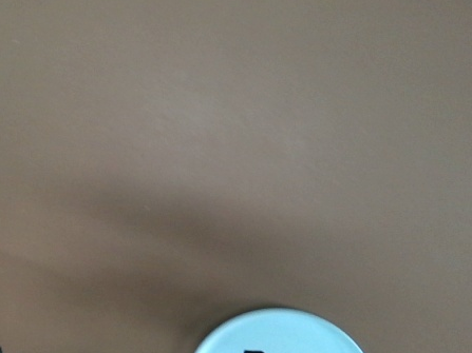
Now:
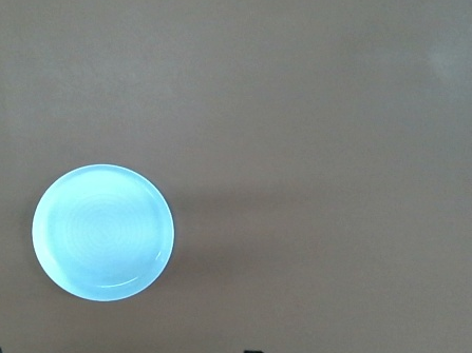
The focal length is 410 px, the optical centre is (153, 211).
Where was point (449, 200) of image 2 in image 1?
out of view
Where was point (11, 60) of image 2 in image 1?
[253, 146]
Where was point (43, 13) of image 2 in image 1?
[319, 105]
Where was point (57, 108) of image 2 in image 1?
[285, 222]
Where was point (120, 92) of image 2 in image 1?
[374, 233]
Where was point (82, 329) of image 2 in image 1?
out of view
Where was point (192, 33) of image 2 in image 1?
out of view
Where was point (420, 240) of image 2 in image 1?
out of view
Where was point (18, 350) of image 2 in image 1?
out of view
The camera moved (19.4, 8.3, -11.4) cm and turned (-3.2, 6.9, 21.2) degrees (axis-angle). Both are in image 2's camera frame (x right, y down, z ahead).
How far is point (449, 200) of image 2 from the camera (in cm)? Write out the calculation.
In image 1: out of view, so can't triangulate
Depth by eye ≈ 56.6 cm
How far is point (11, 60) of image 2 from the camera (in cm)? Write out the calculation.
In image 1: (253, 146)
Lens distortion: small
Corrected for the turn = (253, 146) rotated by (3.2, -6.9, -21.2) degrees = (170, 101)
Disparity in x = 170 − 11 = 159 px
Pixels from centre = 170 − 153 = 17 px
Depth = (focal length × move right − pixels from centre × move ahead) / disparity = (410 × 19.4 − 17 × (-11.4)) / 159 = (7954 − (-193.8)) / 159 = 8147.8 / 159 = 51.2 cm
